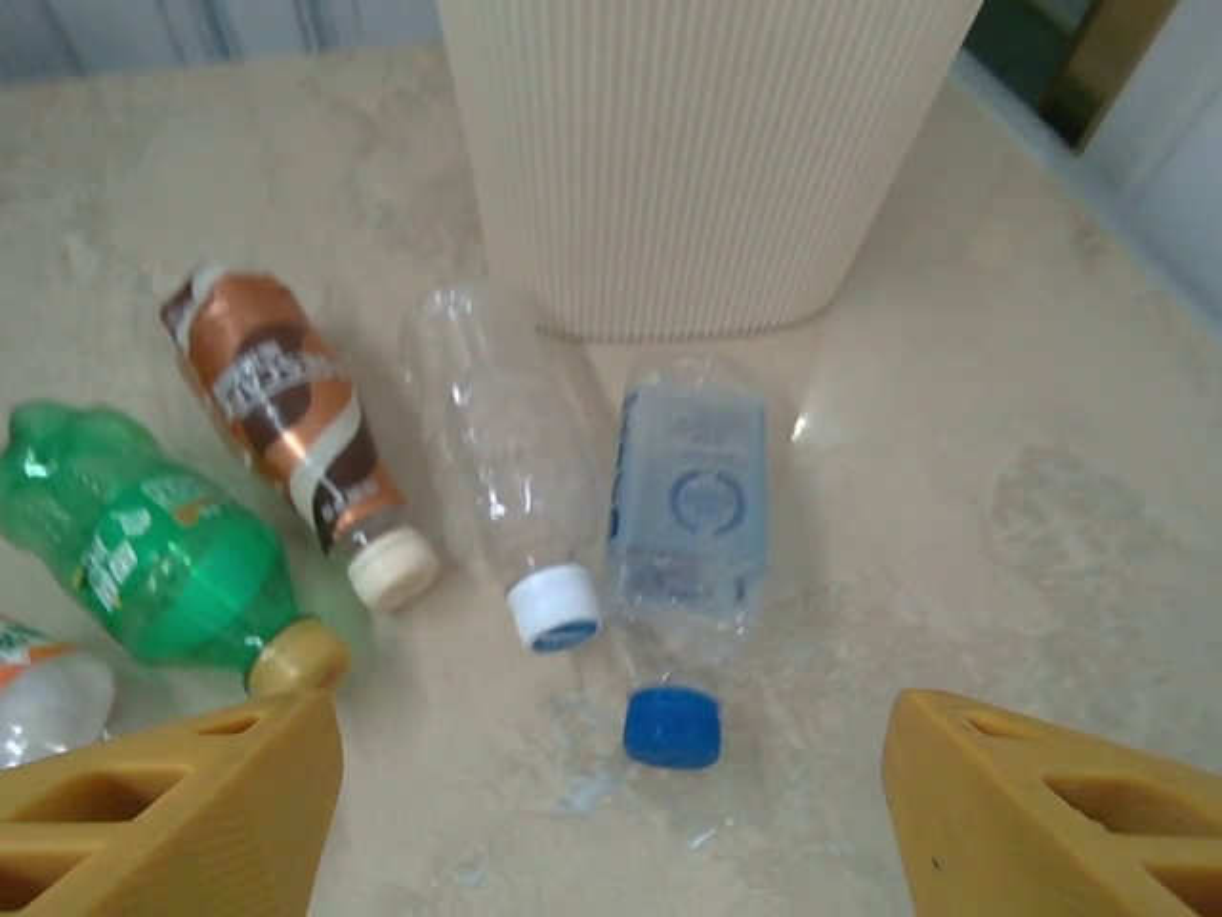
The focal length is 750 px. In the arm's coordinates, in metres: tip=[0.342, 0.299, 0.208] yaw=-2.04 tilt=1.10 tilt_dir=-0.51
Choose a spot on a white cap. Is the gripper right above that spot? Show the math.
White cap: at (554, 602)
Going straight down, the gripper lands at: (560, 897)
Gap right in the picture ≈ -0.008 m
Gap up in the picture ≈ 0.084 m
Picture right, in the arm's axes = (cos(yaw), sin(yaw)) = (cos(-2.04), sin(-2.04)) = (-0.452, -0.892)
Picture up, in the arm's axes = (-sin(yaw), cos(yaw)) = (0.892, -0.452)
Move = gap right × picture right + gap up × picture up = -0.008 × (-0.452, -0.892) + 0.084 × (0.892, -0.452) = (0.079, -0.031) m
Goal = tip + move = (0.342, 0.299) + (0.079, -0.031) = (0.421, 0.268) m
Length of the move = √(0.079² + (-0.031)²) = 0.085 m
Lined up (within 0.02 m)? 0.085 ≥ 0.02, so no
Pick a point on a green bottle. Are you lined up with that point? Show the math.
Green bottle: at (176, 568)
Going straight down, the gripper lands at: (560, 897)
Gap right in the picture ≈ -0.133 m
Gap up in the picture ≈ 0.086 m
Picture right, in the arm's axes = (cos(yaw), sin(yaw)) = (cos(-2.04), sin(-2.04)) = (-0.452, -0.892)
Picture up, in the arm's axes = (-sin(yaw), cos(yaw)) = (0.892, -0.452)
Move = gap right × picture right + gap up × picture up = -0.133 × (-0.452, -0.892) + 0.086 × (0.892, -0.452) = (0.137, 0.080) m
Goal = tip + move = (0.342, 0.299) + (0.137, 0.080) = (0.479, 0.379) m
Length of the move = √(0.137² + 0.080²) = 0.159 m
Lined up (within 0.02 m)? 0.159 ≥ 0.02, so no
